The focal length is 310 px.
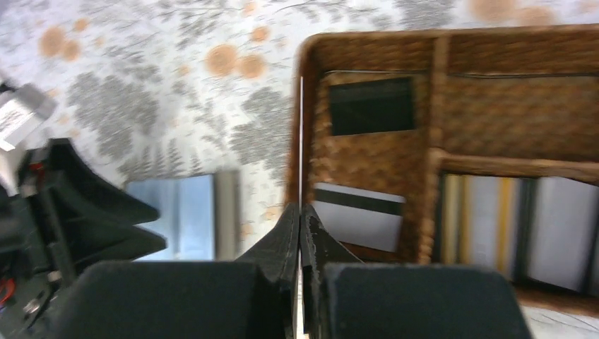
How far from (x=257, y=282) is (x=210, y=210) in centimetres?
32.2

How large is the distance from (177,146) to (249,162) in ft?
0.315

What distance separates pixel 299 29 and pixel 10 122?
26.7 centimetres

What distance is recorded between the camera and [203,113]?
0.358 m

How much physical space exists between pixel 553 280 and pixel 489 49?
0.191 meters

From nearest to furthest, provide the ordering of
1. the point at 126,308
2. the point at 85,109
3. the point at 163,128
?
the point at 126,308 → the point at 163,128 → the point at 85,109

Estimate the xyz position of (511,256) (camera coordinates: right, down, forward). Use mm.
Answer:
(174, 69, 251)

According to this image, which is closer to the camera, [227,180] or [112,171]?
[227,180]

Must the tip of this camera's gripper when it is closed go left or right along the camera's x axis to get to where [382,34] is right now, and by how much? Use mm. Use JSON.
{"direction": "right", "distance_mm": 63}

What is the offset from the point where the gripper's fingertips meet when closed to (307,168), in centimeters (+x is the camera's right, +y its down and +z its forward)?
(0.6, -2.3, 16.5)

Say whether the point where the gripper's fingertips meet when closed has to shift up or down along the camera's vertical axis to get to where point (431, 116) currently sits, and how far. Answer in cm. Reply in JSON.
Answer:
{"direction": "up", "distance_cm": 6.0}

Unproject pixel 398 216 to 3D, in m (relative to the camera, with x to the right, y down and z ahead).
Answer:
(0.092, 0.041, 0.291)

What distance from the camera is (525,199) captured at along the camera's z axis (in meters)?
0.253

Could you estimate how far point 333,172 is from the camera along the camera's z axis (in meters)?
0.312

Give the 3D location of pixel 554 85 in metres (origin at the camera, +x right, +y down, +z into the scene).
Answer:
(0.225, -0.078, 0.269)

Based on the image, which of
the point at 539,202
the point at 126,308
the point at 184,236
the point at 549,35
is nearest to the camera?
the point at 126,308

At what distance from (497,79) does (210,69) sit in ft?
0.996

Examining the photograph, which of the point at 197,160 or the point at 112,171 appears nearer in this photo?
the point at 197,160

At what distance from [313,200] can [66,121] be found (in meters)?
0.360

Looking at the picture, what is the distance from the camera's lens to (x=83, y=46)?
0.415 metres

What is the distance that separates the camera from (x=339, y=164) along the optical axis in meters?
0.311

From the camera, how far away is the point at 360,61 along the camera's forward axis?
0.939ft

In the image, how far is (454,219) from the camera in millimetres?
266

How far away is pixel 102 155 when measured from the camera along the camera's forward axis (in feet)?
1.281

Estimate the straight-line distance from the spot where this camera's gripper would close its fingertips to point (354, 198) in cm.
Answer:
16.3

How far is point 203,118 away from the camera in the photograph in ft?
1.173

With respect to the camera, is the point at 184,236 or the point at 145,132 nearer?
the point at 184,236
